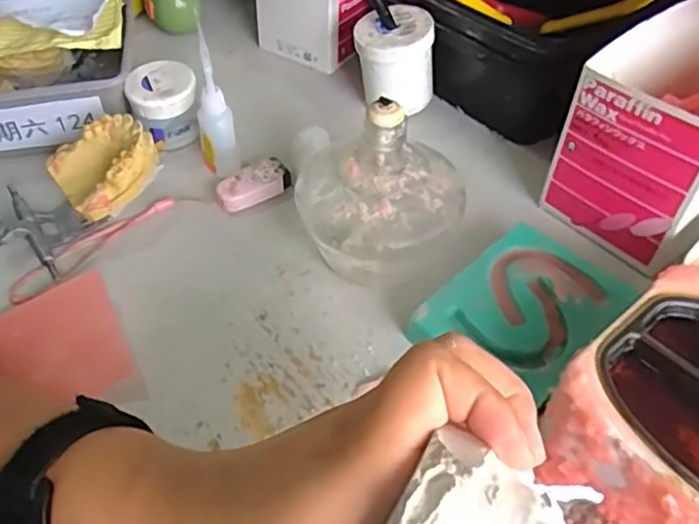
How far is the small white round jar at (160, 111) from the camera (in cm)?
45.8
